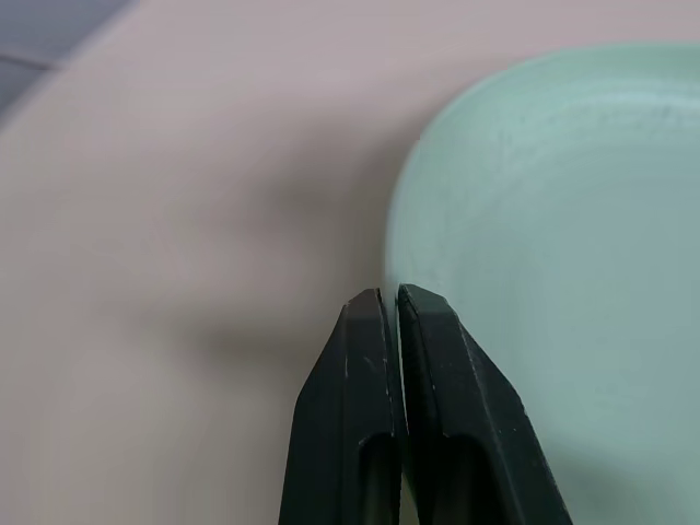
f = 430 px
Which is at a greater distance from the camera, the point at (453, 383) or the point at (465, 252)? point at (465, 252)
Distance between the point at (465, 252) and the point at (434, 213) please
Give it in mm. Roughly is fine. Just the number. 15
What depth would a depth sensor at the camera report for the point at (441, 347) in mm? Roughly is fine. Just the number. 72
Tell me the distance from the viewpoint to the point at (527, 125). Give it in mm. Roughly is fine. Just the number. 146
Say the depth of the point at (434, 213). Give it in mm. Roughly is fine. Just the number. 131
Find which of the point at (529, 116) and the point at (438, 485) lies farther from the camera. point at (529, 116)
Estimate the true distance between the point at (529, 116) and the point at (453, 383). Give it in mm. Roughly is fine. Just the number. 116
